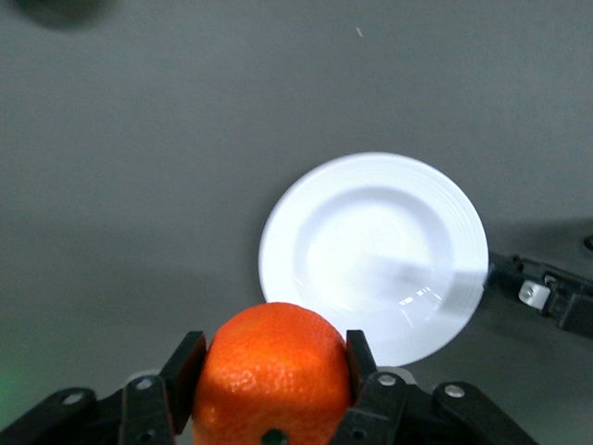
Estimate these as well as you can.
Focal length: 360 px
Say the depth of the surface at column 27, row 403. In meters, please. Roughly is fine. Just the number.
0.45
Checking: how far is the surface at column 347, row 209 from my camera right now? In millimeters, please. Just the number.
358
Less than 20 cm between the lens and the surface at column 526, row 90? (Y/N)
N
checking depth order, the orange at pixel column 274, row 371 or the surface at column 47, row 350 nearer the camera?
orange at pixel column 274, row 371
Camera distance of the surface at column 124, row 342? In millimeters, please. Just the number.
420
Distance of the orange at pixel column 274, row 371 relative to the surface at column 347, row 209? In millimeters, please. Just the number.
254
